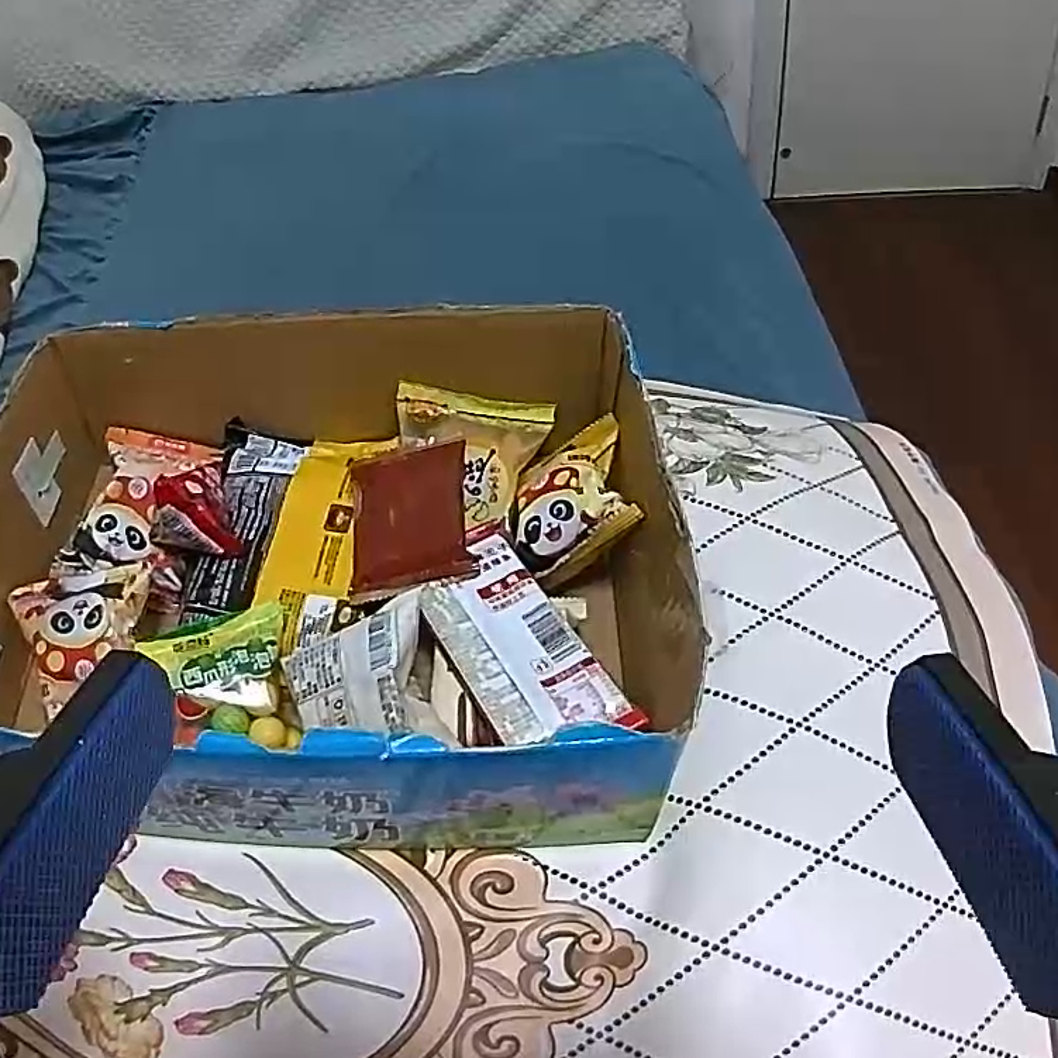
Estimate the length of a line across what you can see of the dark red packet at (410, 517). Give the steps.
True size ≈ 5.6 cm
Edge pixels: (353, 524), (462, 512)
Apparent size = sqrt((462 - 353)^2 + (524 - 512)^2) = 110 px
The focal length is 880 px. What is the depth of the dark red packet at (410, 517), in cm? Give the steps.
Distance = focal length * true size / apparent size = 880 * 5.6 / 110 = 44.8 cm
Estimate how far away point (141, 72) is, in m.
1.53
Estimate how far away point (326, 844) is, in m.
0.34
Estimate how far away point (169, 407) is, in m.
0.48
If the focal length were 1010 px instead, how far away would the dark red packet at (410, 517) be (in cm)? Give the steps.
Distance = focal length * true size / apparent size = 1010 * 5.6 / 110 = 51.4 cm
